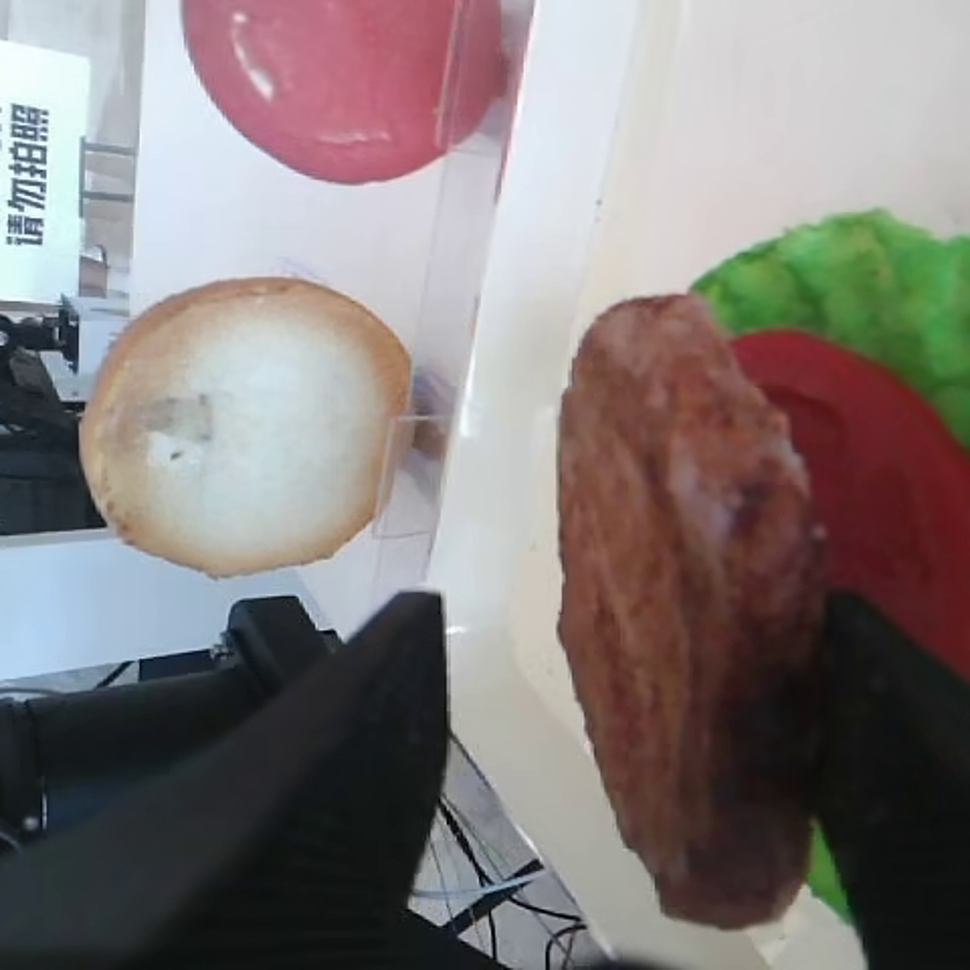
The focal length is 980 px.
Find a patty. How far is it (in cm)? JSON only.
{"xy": [684, 607], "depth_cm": 11.4}
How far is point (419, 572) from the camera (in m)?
0.30
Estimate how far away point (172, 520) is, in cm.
28.6
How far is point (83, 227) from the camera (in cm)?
269.1
